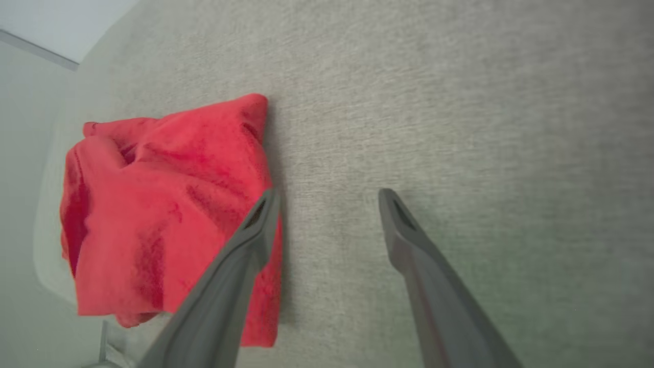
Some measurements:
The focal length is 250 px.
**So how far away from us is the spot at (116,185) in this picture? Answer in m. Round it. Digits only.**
0.18

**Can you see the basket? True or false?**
False.

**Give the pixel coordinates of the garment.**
(153,204)

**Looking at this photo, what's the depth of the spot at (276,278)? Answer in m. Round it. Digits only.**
0.14

